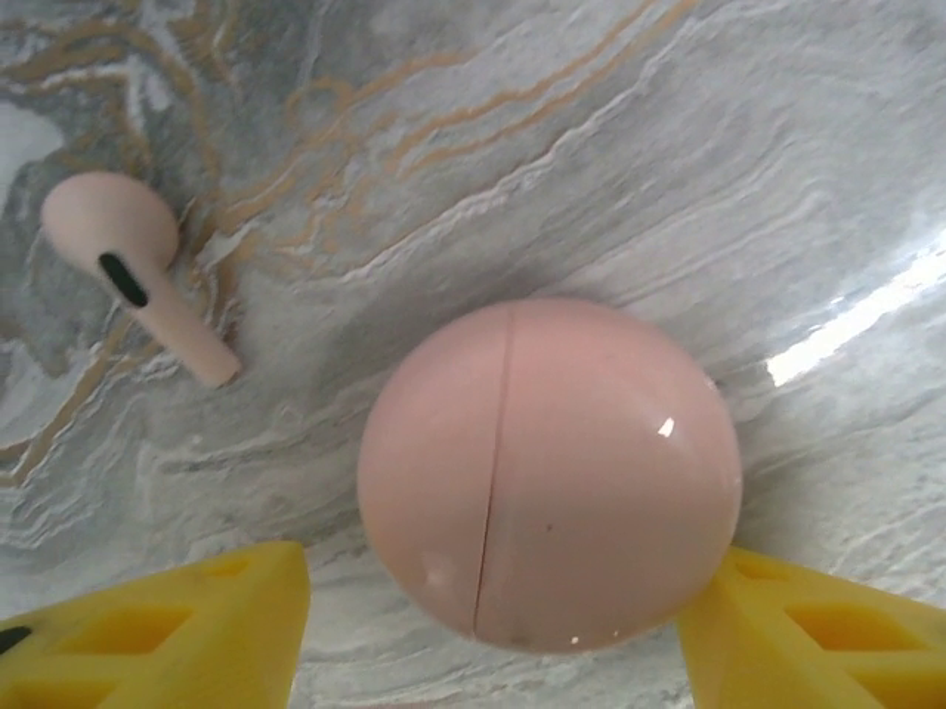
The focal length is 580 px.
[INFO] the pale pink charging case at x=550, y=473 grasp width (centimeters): 5
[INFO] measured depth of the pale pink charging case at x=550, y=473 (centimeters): 7
